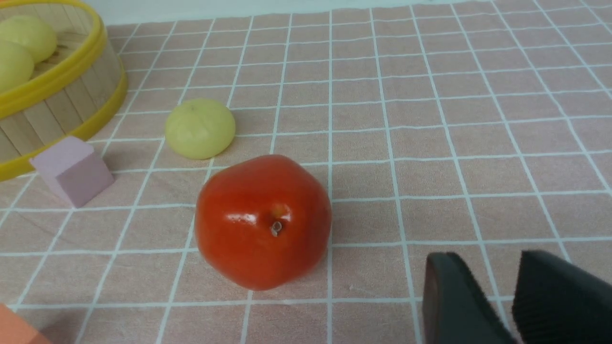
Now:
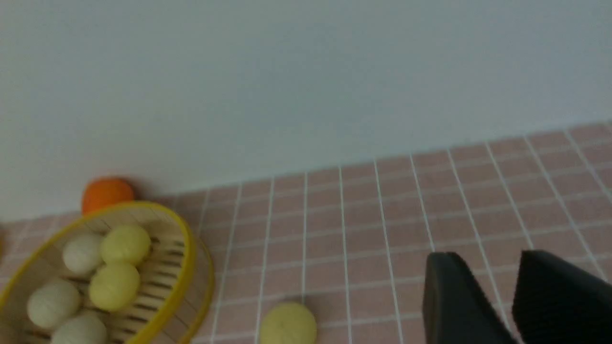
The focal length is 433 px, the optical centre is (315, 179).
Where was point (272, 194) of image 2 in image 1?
[210, 32]
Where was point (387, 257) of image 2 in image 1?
[329, 85]
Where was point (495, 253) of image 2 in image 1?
[447, 87]
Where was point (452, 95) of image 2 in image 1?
out of view
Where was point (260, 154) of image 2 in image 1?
out of view
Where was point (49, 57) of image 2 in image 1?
out of view
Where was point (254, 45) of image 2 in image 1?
out of view
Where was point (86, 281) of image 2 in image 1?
out of view
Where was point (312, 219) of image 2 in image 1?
[251, 52]
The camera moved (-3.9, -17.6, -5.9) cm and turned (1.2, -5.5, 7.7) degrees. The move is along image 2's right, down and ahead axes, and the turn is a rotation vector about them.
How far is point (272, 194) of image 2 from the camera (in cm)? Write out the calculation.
In image 1: (210, 32)
Lens distortion: small
With the camera's turn undone = (210, 32) rotated by (-1.2, 5.5, -7.7) degrees = (236, 57)
Shift in y = 57 - 194 = -137 px
Pixels from centre = 57 - 179 = -122 px
Depth = (focal length * move down - pixels from centre * move ahead) / shift = (433 * (-17.6) - (-122) * (-5.9)) / (-137) = (-7620.8 - 719.8) / (-137) = -8340.6 / (-137) = 60.9 cm
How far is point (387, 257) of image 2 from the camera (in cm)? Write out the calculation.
In image 1: (329, 85)
Lens distortion: small
With the camera's turn undone = (329, 85) rotated by (-1.2, 5.5, -7.7) degrees = (358, 90)
Shift in y = 90 - 257 = -167 px
Pixels from centre = 90 - 179 = -89 px
Depth = (focal length * move down - pixels from centre * move ahead) / shift = (433 * (-17.6) - (-89) * (-5.9)) / (-167) = (-7620.8 - 525.1) / (-167) = -8145.9 / (-167) = 48.8 cm
